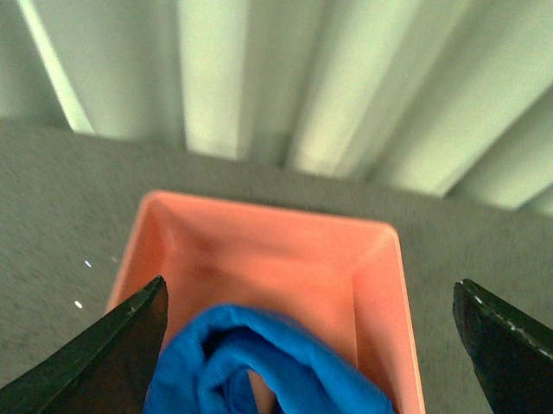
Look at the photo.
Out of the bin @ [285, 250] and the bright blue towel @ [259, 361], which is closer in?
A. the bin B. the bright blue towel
B.
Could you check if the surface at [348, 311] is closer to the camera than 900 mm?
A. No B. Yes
B.
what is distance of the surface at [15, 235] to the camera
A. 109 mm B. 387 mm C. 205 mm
B.
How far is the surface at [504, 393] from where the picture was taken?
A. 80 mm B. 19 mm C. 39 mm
A.
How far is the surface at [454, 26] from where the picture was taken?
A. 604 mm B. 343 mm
B.
